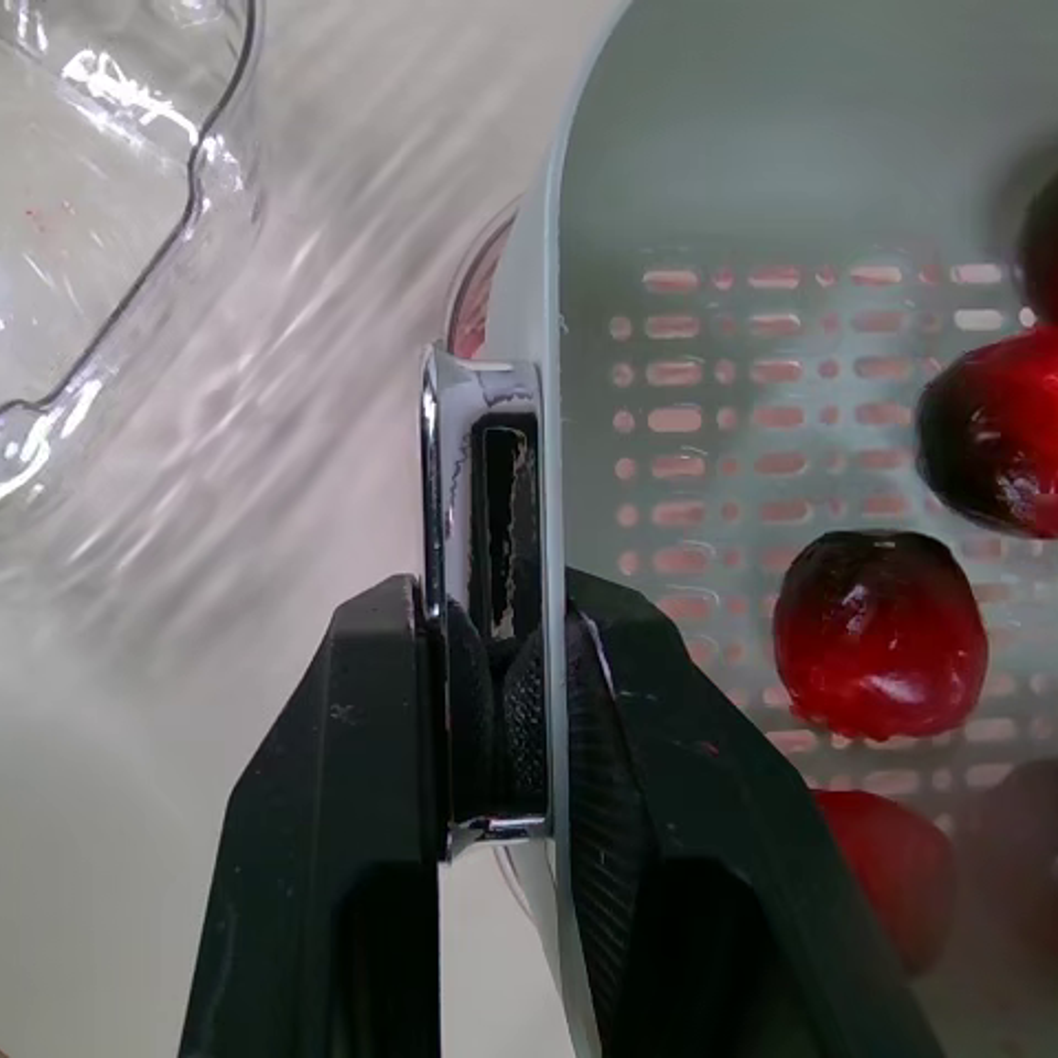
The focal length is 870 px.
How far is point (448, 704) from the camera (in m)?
0.077
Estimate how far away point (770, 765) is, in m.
0.063
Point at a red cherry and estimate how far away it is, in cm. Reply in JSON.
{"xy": [873, 644], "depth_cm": 12.6}
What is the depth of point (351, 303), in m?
0.232
